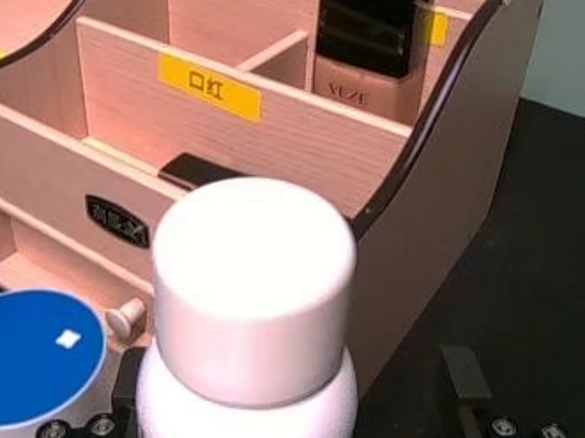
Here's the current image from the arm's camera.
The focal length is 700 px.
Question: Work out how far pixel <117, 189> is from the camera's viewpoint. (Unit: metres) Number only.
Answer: 0.233

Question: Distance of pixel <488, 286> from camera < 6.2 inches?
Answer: No

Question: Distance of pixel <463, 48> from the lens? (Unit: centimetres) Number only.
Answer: 22.4

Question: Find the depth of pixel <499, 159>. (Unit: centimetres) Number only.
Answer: 33.6

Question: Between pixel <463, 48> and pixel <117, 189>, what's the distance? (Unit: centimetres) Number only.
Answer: 12.4

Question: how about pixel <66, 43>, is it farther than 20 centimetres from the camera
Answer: Yes

